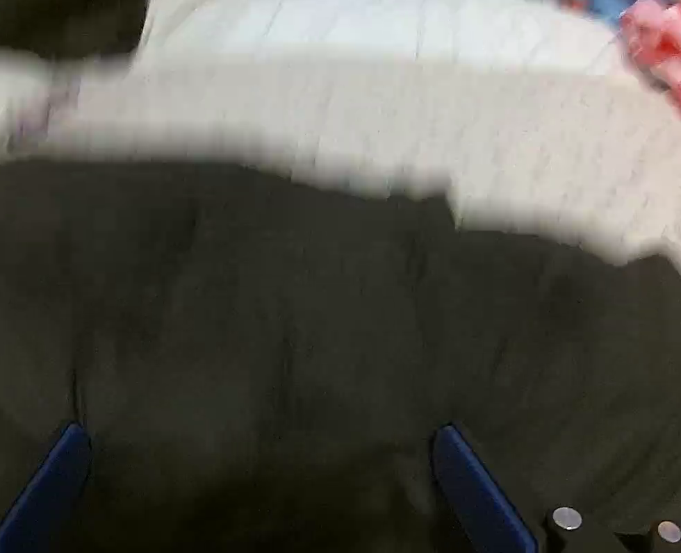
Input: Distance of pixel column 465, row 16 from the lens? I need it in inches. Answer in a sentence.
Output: Along the camera's viewing axis, pixel column 465, row 16 is 22.3 in out.
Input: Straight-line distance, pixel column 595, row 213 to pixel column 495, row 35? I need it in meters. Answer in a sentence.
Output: The direct distance between pixel column 595, row 213 and pixel column 495, row 35 works out to 0.413 m.
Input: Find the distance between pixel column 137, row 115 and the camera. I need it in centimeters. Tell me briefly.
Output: Pixel column 137, row 115 sits 40.4 cm from the camera.
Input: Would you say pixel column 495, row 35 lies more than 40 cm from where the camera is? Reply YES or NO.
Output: YES.
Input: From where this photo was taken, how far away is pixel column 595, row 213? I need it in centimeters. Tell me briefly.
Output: Pixel column 595, row 213 is at a depth of 28.0 cm.
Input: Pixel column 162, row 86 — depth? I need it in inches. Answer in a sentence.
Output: From where the picture was taken, pixel column 162, row 86 is about 18.0 in away.
